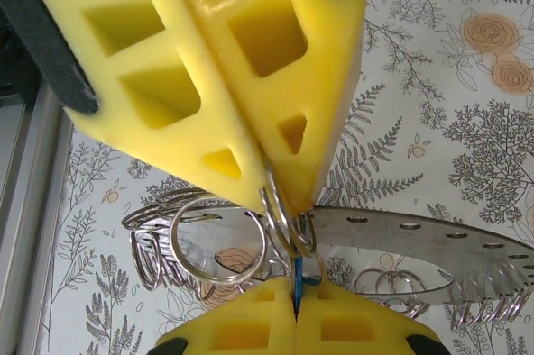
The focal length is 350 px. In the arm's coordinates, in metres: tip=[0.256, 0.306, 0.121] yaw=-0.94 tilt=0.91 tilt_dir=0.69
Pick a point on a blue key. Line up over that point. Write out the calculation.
Blue key: at (298, 285)
Where the gripper would land: (310, 318)
Offset right in the image ≈ 0.001 m
Offset up in the image ≈ 0.002 m
Image right, in the arm's axes = (cos(yaw), sin(yaw)) = (cos(-0.94), sin(-0.94)) = (0.590, -0.808)
Image up, in the arm's axes = (-sin(yaw), cos(yaw)) = (0.808, 0.590)
Move = offset right * image right + offset up * image up = 0.001 * (0.590, -0.808) + 0.002 * (0.808, 0.590) = (0.002, 0.000) m
New position = tip + move = (0.256, 0.306) + (0.002, 0.000) = (0.258, 0.306) m
Distance to move = sqrt(0.002^2 + 0.000^2) = 0.002 m
Lined up already (within 0.02 m)? 0.002 < 0.02, so yes
